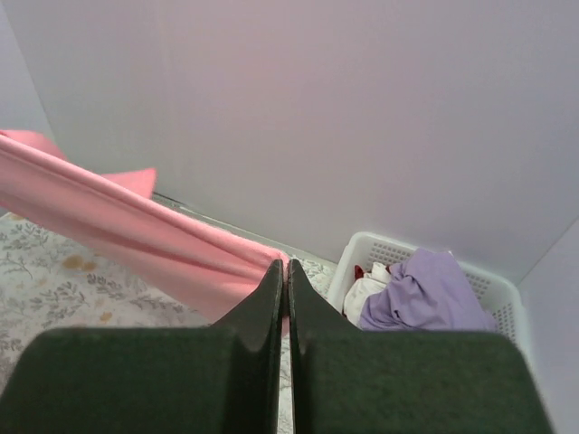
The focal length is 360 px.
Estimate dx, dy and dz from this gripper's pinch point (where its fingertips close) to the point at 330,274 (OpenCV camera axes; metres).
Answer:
(0.096, 0.104, 0.675)

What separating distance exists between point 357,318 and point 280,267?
1.908 feet

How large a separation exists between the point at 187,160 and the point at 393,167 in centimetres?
48.3

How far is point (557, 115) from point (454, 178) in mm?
175

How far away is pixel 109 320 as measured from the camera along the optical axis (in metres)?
0.680

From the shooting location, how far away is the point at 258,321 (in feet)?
0.270

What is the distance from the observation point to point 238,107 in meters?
0.719

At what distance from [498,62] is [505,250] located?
0.355 m

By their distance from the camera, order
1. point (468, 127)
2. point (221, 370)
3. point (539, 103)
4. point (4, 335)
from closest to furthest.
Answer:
point (221, 370) < point (539, 103) < point (468, 127) < point (4, 335)

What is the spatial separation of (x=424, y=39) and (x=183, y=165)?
0.597 meters

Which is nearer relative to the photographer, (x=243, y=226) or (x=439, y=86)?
(x=439, y=86)

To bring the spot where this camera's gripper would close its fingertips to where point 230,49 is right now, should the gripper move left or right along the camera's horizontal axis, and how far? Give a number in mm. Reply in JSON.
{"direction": "left", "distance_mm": 109}

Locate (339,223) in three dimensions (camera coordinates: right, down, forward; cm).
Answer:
(11.2, 0.6, 80.0)

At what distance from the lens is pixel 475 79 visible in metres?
0.537

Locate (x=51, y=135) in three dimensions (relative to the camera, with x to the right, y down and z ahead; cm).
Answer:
(-65.9, -23.7, 97.0)

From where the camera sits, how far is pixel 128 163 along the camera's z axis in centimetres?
94.9

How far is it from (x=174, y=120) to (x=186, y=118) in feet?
0.126

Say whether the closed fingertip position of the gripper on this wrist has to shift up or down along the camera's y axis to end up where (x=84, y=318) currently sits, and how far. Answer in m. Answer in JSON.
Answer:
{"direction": "down", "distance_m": 0.169}

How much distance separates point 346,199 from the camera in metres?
0.756

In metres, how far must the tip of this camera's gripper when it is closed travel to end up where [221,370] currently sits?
0.115

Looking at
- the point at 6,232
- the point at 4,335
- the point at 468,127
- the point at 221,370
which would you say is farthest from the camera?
the point at 6,232

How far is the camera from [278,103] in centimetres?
68.2

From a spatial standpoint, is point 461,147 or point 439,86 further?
point 461,147

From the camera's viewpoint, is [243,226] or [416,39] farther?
[243,226]

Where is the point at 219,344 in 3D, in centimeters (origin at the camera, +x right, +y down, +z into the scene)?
(-0.7, 1.2, 3.4)

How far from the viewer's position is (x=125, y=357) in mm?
32

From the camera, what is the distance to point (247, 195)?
2.803 ft
